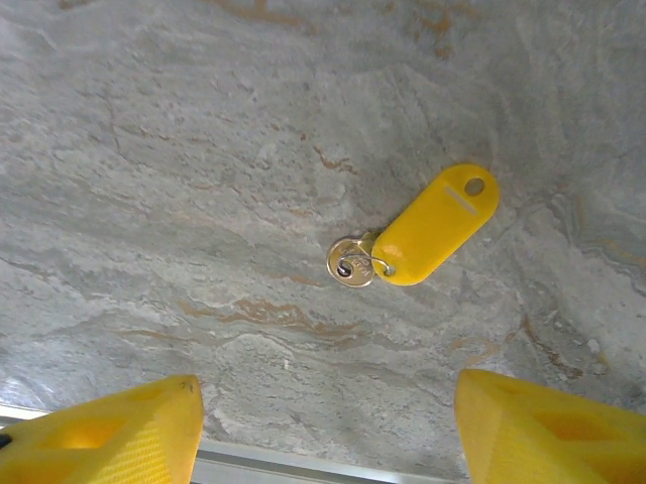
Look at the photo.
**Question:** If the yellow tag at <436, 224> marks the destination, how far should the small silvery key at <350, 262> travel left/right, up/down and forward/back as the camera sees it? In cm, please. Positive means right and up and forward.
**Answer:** [2.7, 1.3, -1.2]

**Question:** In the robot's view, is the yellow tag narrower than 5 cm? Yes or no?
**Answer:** Yes

